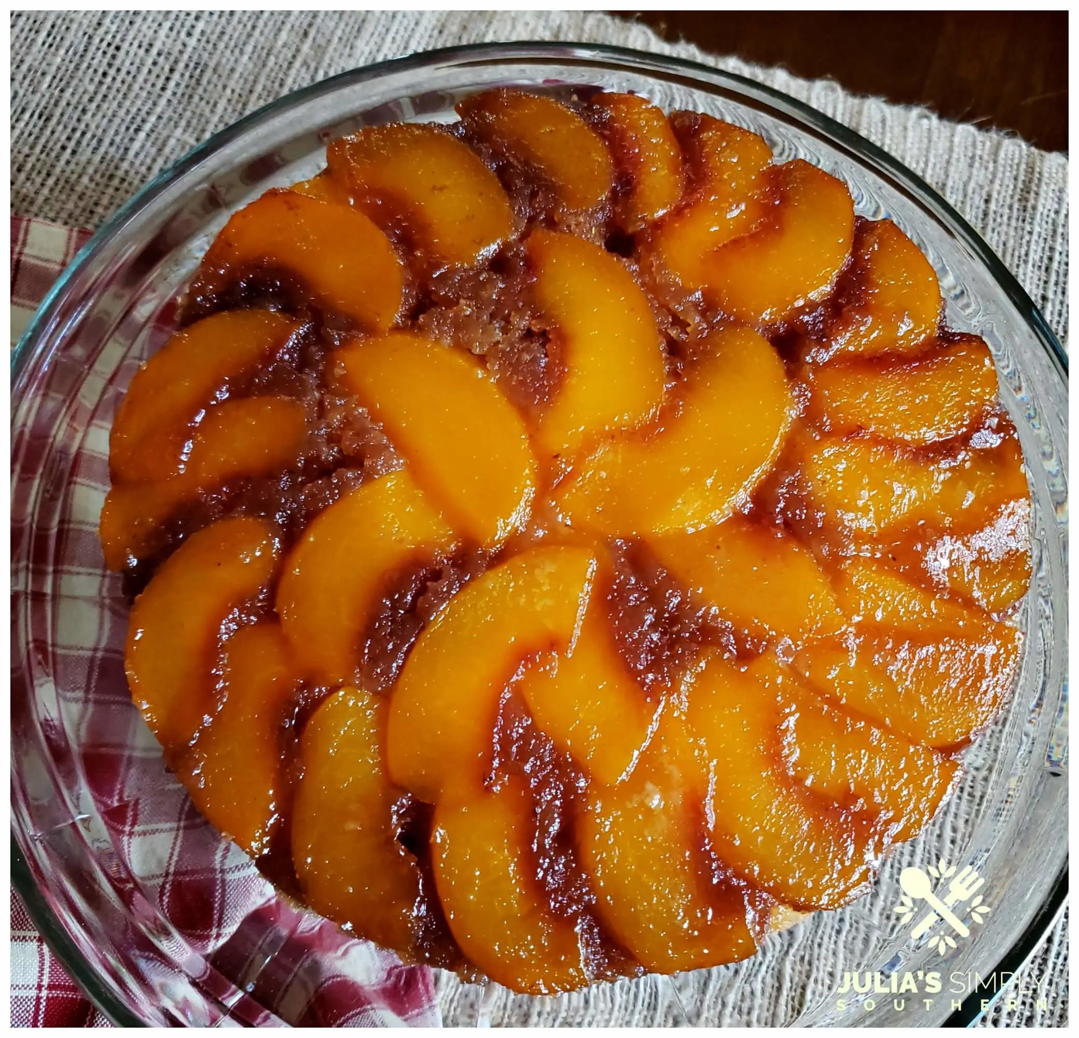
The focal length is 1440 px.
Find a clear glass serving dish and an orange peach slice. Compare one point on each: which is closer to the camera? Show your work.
Clear glass serving dish: pixel (201, 890), depth: about 38.6 cm
Orange peach slice: pixel (353, 824), depth: about 33.3 cm
Compare the depths: 33.3 < 38.6
Closer: orange peach slice
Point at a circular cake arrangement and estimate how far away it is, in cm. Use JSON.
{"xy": [567, 543], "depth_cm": 33.9}
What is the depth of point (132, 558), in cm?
35.1
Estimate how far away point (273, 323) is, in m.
0.350
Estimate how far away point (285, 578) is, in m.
0.335
